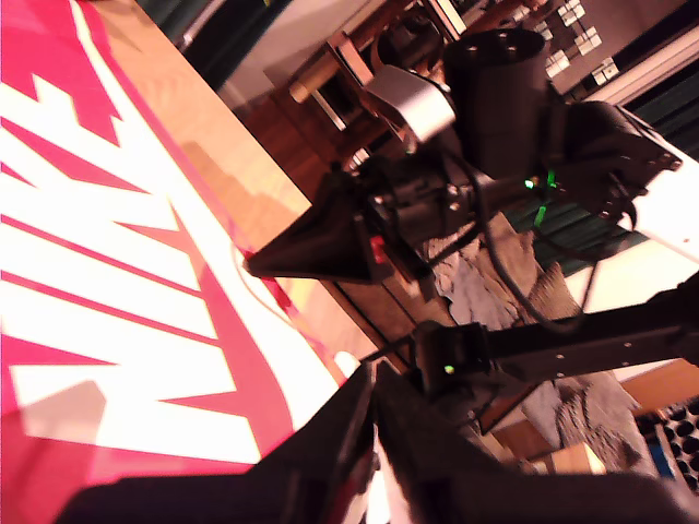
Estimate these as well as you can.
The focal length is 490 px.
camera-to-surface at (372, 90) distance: 12.0 inches
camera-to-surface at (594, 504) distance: 2.1 inches
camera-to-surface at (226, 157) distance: 23.1 inches
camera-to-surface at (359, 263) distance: 12.9 inches
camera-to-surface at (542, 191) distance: 13.3 inches
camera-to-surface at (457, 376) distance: 19.2 inches
